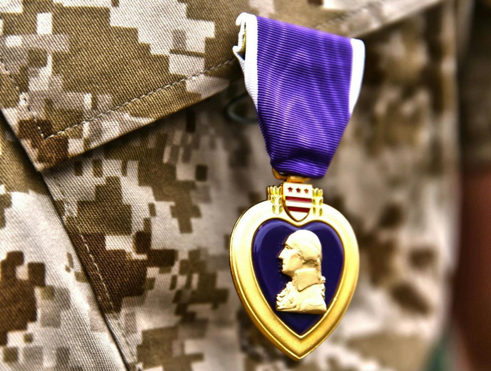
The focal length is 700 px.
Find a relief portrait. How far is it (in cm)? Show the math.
Location: (302, 275)
Endpoints: (301, 230), (302, 312)
Span in the image = sqrt((302 - 301)^2 + (312 - 230)^2) = 82 px
Actual span: about 2.2 cm
Depth = focal length * actual span / span in the image = 700 * 2.2 / 82 = 18.8 cm
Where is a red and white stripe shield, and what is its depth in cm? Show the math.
Location: (297, 199)
Endpoints: (294, 183), (300, 220)
Span in the image = sqrt((300 - 294)^2 + (220 - 183)^2) = 37 px
Actual span: about 1.0 cm
Depth = focal length * actual span / span in the image = 700 * 1.0 / 37 = 18.9 cm
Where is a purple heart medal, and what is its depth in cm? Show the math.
Location: (293, 212)
Endpoints: (295, 359), (298, 28)
Span in the image = sqrt((298 - 295)^2 + (359 - 28)^2) = 331 px
Actual span: about 9.0 cm
Depth = focal length * actual span / span in the image = 700 * 9.0 / 331 = 19.0 cm
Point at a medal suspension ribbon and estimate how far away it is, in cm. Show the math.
Location: (299, 90)
Endpoints: (282, 22), (321, 176)
Span in the image = sqrt((321 - 282)^2 + (176 - 22)^2) = 159 px
Actual span: about 4.4 cm
Depth = focal length * actual span / span in the image = 700 * 4.4 / 159 = 19.4 cm
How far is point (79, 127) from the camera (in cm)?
17.8
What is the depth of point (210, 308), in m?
0.210
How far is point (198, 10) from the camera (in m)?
0.188
